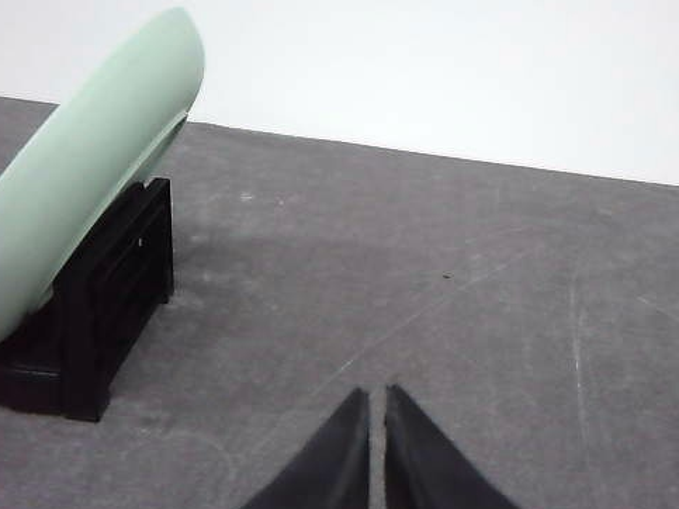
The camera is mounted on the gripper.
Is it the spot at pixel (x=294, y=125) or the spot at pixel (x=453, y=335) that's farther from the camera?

the spot at pixel (x=294, y=125)

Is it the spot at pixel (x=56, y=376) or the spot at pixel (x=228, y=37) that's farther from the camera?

the spot at pixel (x=228, y=37)

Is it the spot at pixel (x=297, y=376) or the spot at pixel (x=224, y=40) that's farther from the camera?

the spot at pixel (x=224, y=40)

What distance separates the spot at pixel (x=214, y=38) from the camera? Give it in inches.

27 inches

